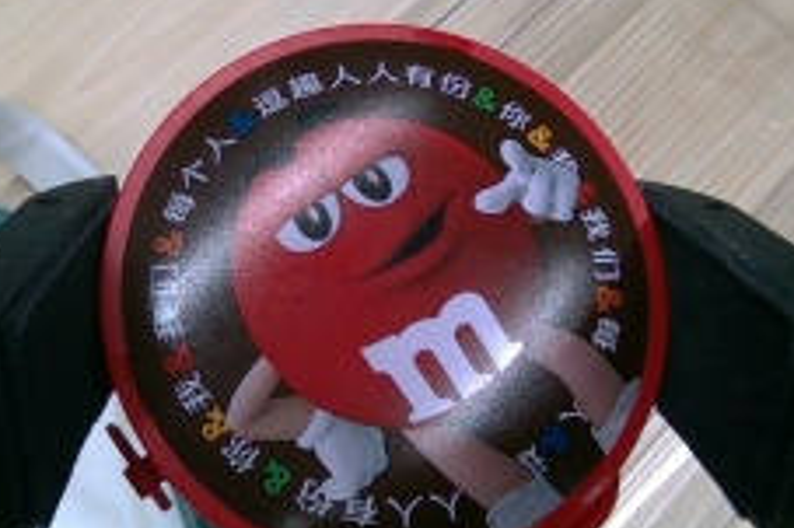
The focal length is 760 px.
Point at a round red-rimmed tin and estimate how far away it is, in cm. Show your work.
Location: (386, 340)
Opposite edges: (103, 304), (666, 304)
Span in the image = 666 - 103 = 563 px
Physical span ≈ 6.0 cm
Distance = focal length × physical span / span in the image = 760 × 6.0 / 563 = 8.1 cm
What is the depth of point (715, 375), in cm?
8.1
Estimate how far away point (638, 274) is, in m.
0.082
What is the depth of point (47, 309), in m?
0.074
